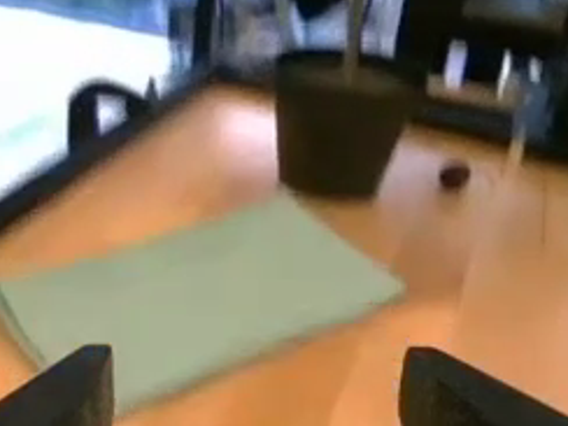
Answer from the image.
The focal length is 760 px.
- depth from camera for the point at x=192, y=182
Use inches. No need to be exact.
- Around 23 inches
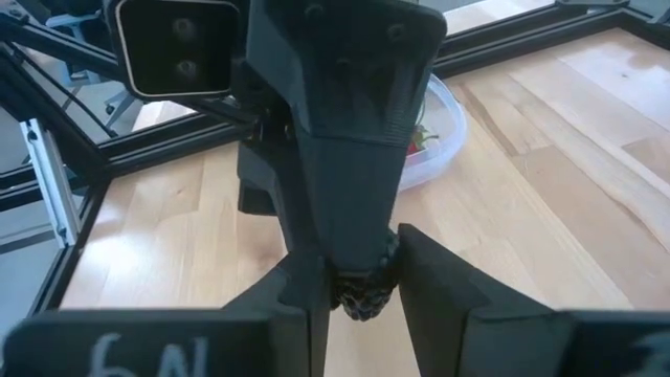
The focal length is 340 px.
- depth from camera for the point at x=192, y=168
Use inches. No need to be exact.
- Around 18 inches
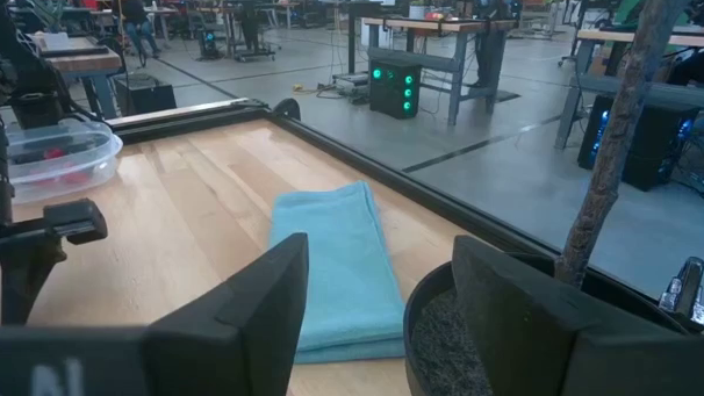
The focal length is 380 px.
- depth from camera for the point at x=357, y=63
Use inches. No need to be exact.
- Around 181 inches
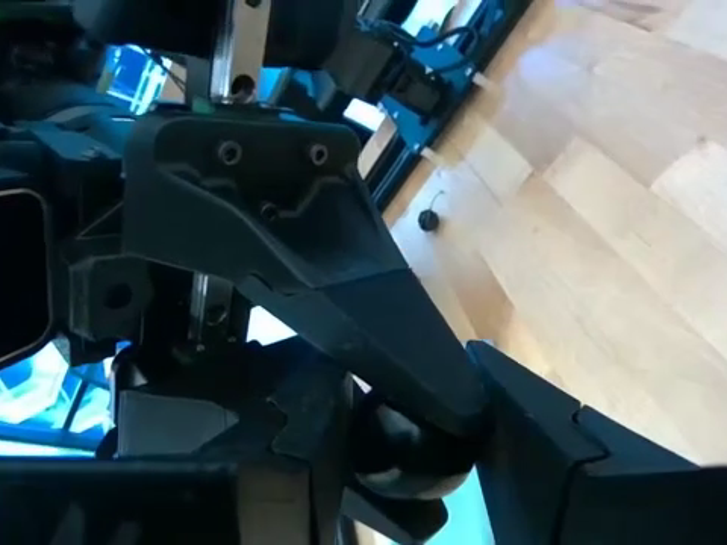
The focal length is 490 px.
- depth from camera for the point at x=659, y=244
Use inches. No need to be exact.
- Around 14 inches
